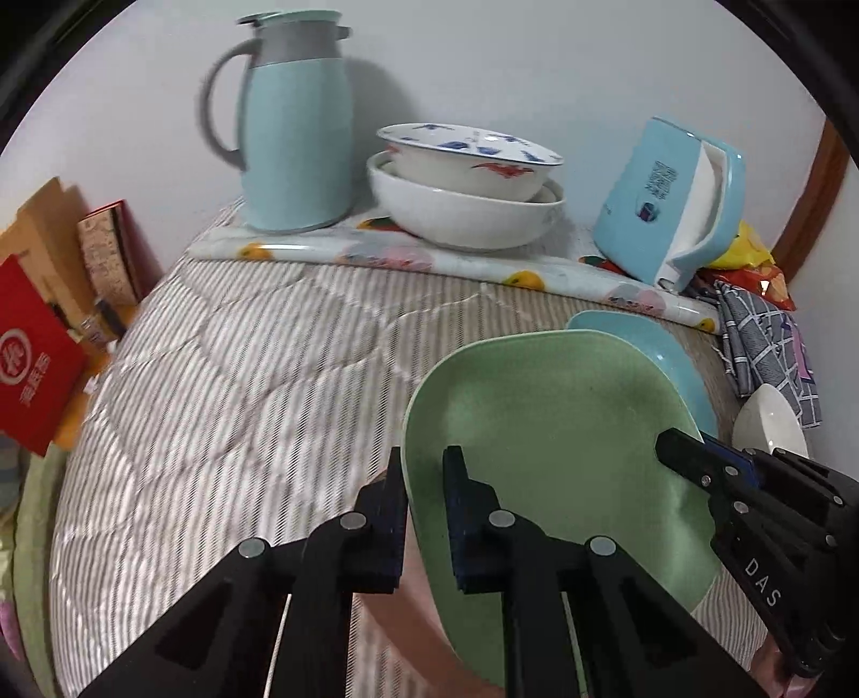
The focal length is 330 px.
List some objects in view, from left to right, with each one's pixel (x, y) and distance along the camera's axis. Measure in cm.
white bowl: [441, 217]; 23.8 cm
white bowl: [471, 160]; 21.0 cm
blue plate: [645, 333]; 24.6 cm

